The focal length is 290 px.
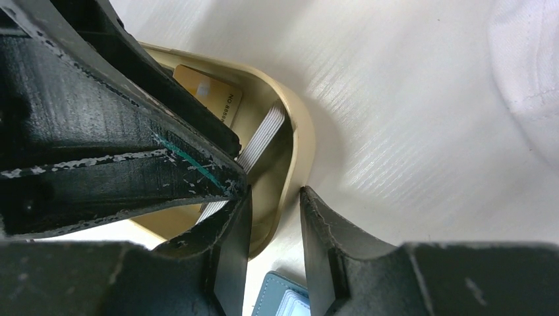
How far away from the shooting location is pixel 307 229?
11.3 cm

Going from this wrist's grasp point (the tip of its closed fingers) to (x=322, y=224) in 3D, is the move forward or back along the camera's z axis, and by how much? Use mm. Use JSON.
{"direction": "back", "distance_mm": 57}

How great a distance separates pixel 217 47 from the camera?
0.186 meters

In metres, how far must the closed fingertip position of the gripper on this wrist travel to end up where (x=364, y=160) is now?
0.051

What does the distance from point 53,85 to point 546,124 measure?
17.0cm

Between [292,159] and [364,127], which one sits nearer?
[292,159]

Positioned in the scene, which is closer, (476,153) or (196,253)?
(196,253)

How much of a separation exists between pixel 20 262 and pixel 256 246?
0.111m

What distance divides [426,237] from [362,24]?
117mm

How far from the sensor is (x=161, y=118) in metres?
0.096

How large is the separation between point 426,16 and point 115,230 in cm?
26.1

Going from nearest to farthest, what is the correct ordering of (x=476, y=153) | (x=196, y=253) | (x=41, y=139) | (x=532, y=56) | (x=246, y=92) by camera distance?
1. (x=196, y=253)
2. (x=41, y=139)
3. (x=532, y=56)
4. (x=476, y=153)
5. (x=246, y=92)

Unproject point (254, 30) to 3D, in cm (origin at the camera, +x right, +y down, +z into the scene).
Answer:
(-1.5, -7.9, 17.5)

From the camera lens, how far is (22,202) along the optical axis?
0.092 meters

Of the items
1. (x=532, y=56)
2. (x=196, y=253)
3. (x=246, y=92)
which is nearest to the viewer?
(x=196, y=253)

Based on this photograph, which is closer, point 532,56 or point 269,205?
point 532,56

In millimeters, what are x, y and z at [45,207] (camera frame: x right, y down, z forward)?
(-80, 17, 98)

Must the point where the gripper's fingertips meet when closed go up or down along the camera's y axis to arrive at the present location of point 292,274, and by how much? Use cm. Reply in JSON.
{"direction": "down", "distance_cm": 5.4}

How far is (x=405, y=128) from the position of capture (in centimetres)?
14.7

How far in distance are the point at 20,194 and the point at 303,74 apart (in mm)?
137

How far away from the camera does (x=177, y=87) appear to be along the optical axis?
0.135 m

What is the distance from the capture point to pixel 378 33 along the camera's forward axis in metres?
0.149

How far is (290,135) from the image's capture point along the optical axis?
0.518 ft

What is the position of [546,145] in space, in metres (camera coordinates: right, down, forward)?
(0.103, -0.005, 0.109)

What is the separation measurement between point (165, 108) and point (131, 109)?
0.036 feet

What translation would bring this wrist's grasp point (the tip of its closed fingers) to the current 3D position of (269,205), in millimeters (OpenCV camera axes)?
(-3, 9, 12)

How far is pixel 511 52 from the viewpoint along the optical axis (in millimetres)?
119
